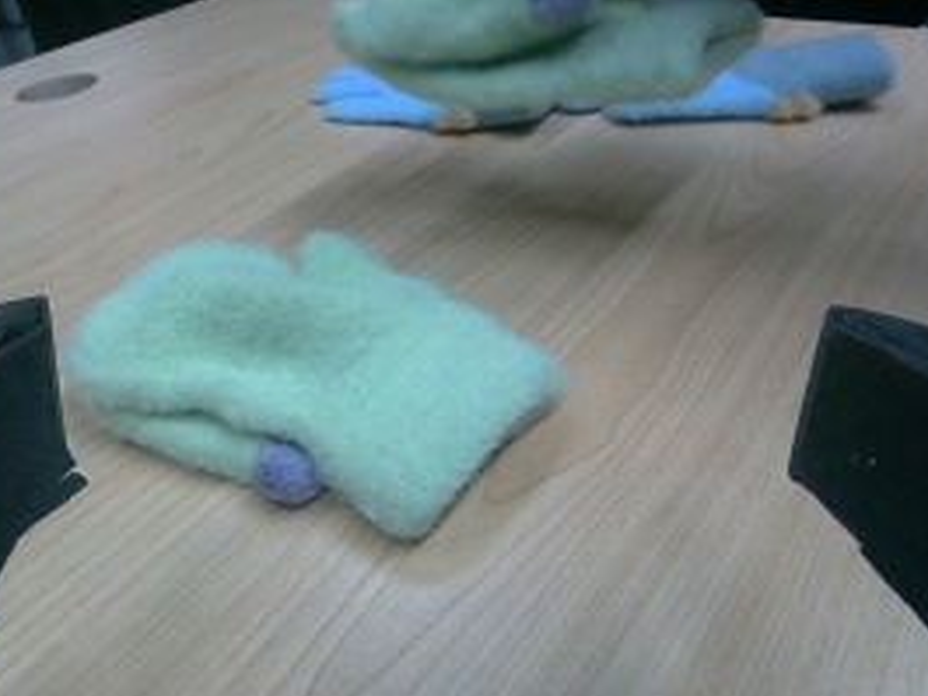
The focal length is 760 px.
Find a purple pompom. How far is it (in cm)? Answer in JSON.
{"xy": [288, 480], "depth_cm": 16.4}
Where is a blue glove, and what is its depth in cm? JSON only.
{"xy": [358, 99], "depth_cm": 36.4}
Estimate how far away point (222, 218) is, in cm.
29.1
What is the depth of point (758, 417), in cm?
17.6
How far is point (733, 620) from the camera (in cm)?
13.6
